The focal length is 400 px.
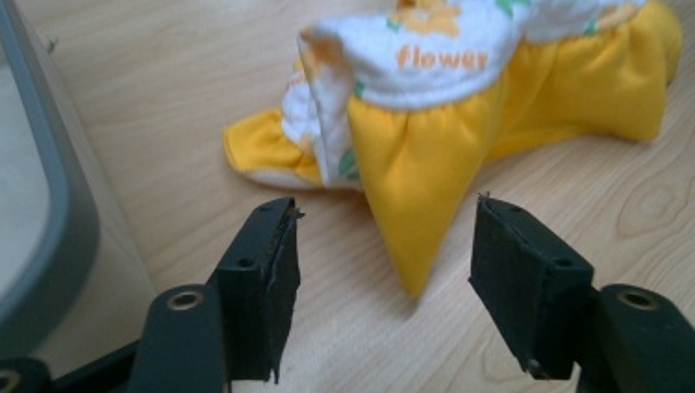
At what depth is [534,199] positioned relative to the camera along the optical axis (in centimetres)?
20.4

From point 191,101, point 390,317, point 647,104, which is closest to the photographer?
point 390,317

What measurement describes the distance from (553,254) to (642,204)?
0.555ft

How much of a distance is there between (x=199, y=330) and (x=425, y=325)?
126mm

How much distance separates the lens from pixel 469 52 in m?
0.143

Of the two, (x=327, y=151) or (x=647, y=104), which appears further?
(x=647, y=104)

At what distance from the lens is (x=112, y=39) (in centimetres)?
28.6

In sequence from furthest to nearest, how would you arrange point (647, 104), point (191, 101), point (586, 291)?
point (191, 101) → point (647, 104) → point (586, 291)

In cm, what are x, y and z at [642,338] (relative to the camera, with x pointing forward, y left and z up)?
(5.8, -4.3, -2.1)

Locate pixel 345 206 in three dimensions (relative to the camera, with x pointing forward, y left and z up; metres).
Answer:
(0.203, 0.001, -0.005)

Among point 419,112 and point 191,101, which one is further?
point 191,101

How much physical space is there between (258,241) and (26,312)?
0.176 ft

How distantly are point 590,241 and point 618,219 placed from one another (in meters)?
0.022

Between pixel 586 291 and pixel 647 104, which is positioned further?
pixel 647 104

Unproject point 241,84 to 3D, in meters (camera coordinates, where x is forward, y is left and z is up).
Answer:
(0.257, 0.067, 0.071)

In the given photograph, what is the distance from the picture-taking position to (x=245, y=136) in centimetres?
21.9

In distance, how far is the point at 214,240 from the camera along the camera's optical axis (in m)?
0.193

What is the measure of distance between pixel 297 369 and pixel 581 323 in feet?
0.381

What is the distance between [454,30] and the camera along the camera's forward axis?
14.7 centimetres

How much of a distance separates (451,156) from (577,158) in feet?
0.380

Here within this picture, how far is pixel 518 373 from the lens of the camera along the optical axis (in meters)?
0.157

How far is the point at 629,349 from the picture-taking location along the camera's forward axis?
0.184ft

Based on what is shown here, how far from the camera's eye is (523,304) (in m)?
0.078
